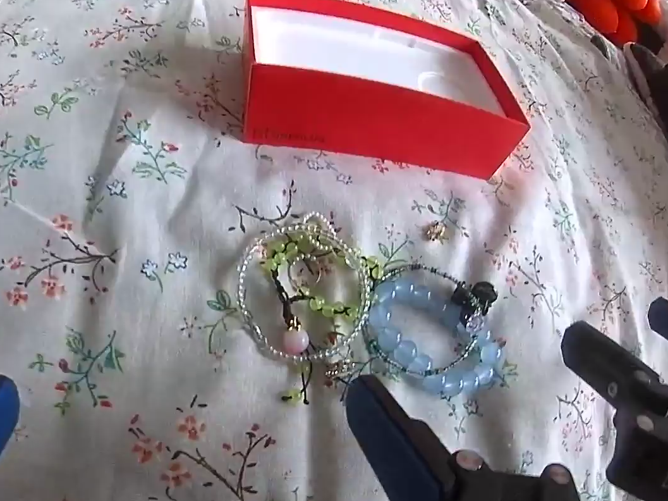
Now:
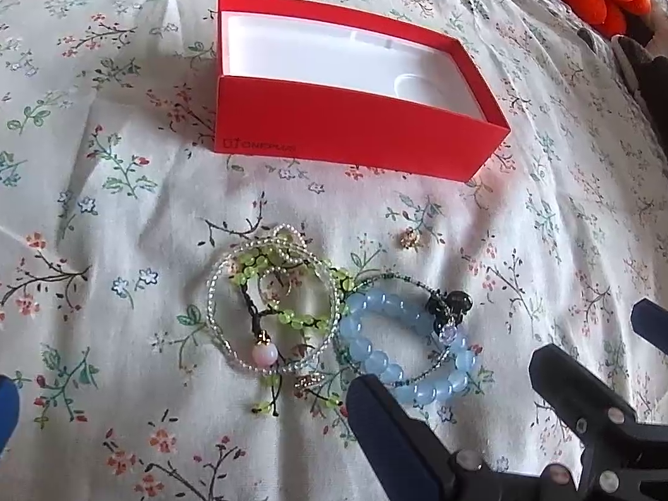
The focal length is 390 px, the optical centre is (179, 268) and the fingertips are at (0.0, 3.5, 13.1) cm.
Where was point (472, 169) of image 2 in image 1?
[493, 166]
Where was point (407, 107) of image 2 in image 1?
[433, 101]
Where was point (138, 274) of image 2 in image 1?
[168, 257]
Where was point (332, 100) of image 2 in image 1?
[361, 92]
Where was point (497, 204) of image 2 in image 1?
[518, 201]
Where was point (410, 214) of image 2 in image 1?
[435, 208]
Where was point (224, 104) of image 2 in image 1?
[255, 91]
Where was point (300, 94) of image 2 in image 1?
[330, 84]
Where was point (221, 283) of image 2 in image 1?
[252, 268]
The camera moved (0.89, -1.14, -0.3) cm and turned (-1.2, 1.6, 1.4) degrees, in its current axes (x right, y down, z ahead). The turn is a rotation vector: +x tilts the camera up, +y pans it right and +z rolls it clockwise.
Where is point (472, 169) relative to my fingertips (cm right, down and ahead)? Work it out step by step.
Same point in image 1: (493, 166)
Lens distortion: too large to triangulate
Estimated depth: about 19.3 cm
Right of the camera: about 19.0 cm
Down from the camera: about -6.4 cm
From the fingertips = (right, down, depth) - fingertips = (19.0, -6.4, 19.3) - (0.0, 3.5, 13.1) = (19.0, -9.9, 6.2) cm
Would the fingertips close on that exact spot? no
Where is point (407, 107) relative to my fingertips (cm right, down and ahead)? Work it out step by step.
Same point in image 1: (433, 101)
Lens distortion: too large to triangulate
Estimated depth: about 16.2 cm
Right of the camera: about 11.7 cm
Down from the camera: about -8.2 cm
From the fingertips = (right, down, depth) - fingertips = (11.7, -8.2, 16.2) - (0.0, 3.5, 13.1) = (11.7, -11.7, 3.1) cm
Would the fingertips close on that exact spot? no
